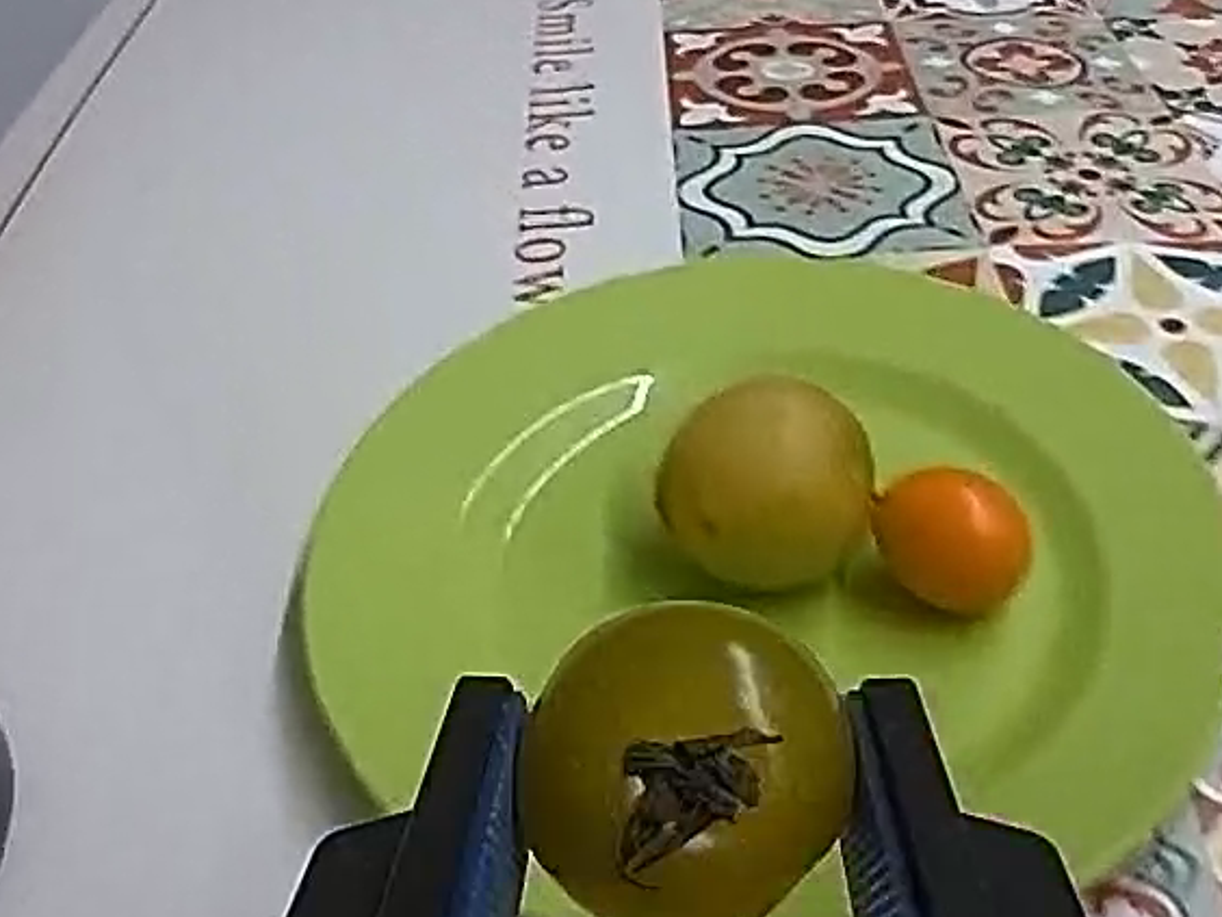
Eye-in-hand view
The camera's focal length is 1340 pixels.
Edge to edge, the yellow-green fruit at pixel (763, 484) spans 0.047 metres.
The straight-line distance between the yellow-green fruit at pixel (763, 484) and the green plate at pixel (486, 525) is 0.079 metres.
